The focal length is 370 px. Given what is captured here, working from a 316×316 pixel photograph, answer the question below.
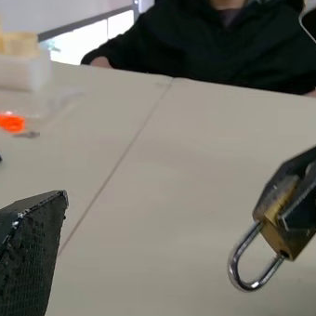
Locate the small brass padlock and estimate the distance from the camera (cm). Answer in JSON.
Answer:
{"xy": [276, 222], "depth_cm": 12.0}

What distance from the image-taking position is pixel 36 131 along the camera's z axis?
478 mm

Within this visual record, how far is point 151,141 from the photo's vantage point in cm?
47.7

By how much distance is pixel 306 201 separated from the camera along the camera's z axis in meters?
0.119

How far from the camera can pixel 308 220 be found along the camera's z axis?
0.118 metres

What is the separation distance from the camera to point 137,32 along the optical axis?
1.046 metres

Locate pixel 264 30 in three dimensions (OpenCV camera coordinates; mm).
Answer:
(277, -330, 963)

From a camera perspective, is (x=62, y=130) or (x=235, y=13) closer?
(x=62, y=130)

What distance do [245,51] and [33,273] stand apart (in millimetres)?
948

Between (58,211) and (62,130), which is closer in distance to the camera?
(58,211)

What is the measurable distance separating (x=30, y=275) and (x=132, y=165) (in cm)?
35.0

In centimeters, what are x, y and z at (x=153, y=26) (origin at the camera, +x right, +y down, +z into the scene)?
(-1.1, -36.1, 102.2)

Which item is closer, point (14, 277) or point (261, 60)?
point (14, 277)

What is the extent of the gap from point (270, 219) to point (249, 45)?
0.906m

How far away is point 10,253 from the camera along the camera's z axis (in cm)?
6.8

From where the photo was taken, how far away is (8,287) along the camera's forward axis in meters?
0.066

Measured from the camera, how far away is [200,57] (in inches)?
37.02

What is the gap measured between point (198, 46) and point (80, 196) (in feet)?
2.276
